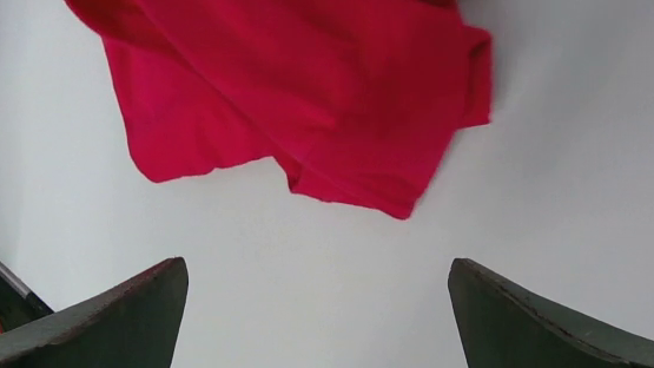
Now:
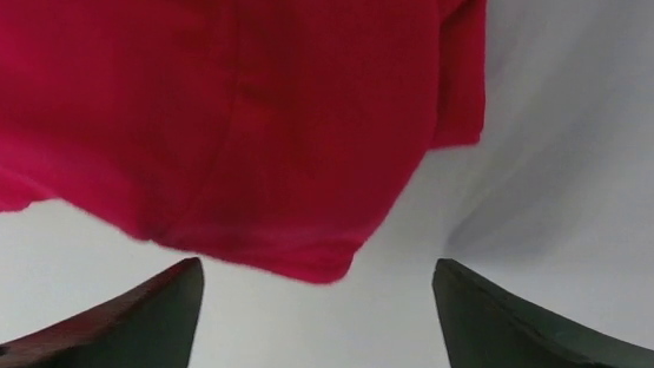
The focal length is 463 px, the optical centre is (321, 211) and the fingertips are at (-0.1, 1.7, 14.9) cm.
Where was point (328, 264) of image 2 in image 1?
[400, 201]
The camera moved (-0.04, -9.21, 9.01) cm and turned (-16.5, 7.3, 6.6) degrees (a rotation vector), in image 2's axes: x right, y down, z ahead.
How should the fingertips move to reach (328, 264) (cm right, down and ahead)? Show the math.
In image 1: (400, 201)
Lens distortion: small
Without the rotation = (400, 201) rotated by (16.5, -7.3, -6.6) degrees = (333, 58)
Parallax in y = 58 − 264 = -206 px
Pixels from centre = 58 − 211 = -153 px
Depth = (focal length × move down − pixels from centre × move ahead) ÷ parallax = (463 × (-9.21) − (-153) × 9.01) ÷ (-206) = (-4264.23 − (-1378.53)) ÷ (-206) = -2885.7 ÷ (-206) = 14.0 cm
Right of the camera = (x − centre x) × depth ÷ focal length = (328 − 321) × 14.0 ÷ 463 = 0.2 cm
Down from the camera = (y − centre y) × depth ÷ focal length = (264 − 211) × 14.0 ÷ 463 = 1.6 cm
From the fingertips = (right, down, depth) − fingertips = (0.2, 1.6, 14.0) − (-0.1, 1.7, 14.9) = (0.3, -0.1, -0.9) cm
Is that point where the fingertips would close? yes
